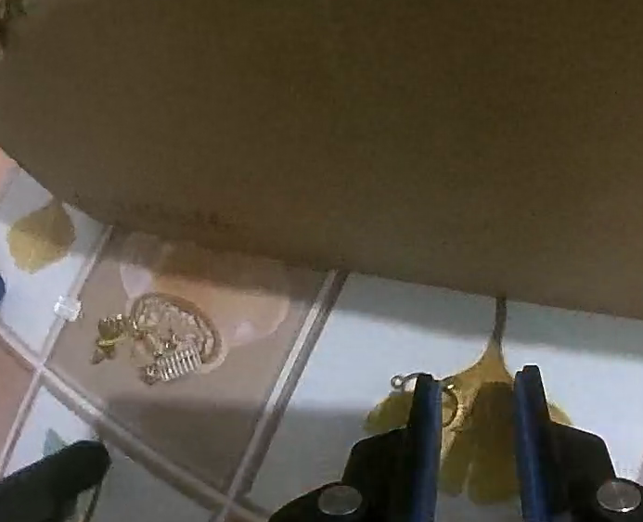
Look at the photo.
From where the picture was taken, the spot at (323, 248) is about 15.0 cm away.
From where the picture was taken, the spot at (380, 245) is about 13.5 cm away.
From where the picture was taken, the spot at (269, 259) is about 17.3 cm away.
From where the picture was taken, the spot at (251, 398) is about 15.7 cm away.
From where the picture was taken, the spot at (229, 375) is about 16.3 cm away.
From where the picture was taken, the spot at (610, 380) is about 12.0 cm away.
